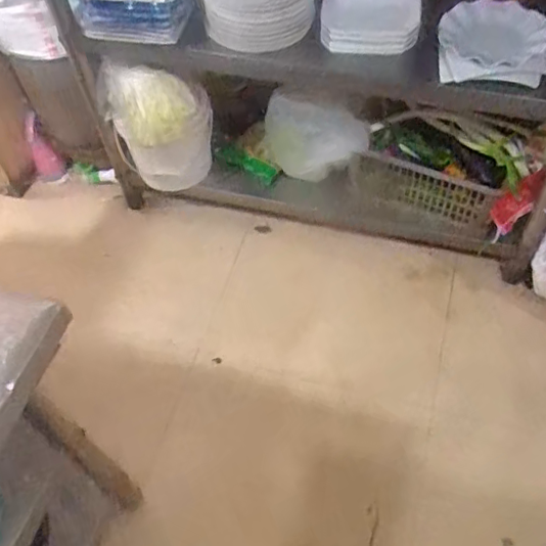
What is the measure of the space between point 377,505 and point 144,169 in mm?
1049

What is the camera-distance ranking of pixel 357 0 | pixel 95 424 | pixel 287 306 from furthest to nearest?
pixel 287 306, pixel 95 424, pixel 357 0

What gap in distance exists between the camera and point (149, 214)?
1.736 metres

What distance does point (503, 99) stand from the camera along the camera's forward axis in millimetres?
1375

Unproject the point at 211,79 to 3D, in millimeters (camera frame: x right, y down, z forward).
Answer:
(-149, -469, 1459)

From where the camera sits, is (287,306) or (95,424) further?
(287,306)

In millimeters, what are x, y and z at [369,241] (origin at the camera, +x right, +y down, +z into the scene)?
(269, -87, 1662)

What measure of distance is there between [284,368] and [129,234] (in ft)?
1.866

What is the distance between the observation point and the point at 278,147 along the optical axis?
1.633 metres

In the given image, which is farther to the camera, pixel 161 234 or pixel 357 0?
pixel 161 234

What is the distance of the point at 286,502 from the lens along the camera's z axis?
139.4cm

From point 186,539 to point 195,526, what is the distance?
0.034m

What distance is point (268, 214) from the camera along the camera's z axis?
174.5 centimetres

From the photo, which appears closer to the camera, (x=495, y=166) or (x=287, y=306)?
(x=495, y=166)

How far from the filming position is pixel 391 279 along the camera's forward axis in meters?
1.657

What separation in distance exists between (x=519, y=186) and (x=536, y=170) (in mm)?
53

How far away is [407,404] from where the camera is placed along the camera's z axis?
1509 mm

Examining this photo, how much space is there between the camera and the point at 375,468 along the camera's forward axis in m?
1.423

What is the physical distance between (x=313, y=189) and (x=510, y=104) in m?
0.551

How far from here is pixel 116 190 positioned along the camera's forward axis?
1.869 meters

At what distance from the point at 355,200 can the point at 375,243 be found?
13.2 centimetres

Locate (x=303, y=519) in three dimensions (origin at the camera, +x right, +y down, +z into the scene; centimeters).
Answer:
(6.9, 56.6, 136.6)

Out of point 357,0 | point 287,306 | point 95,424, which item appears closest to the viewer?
point 357,0
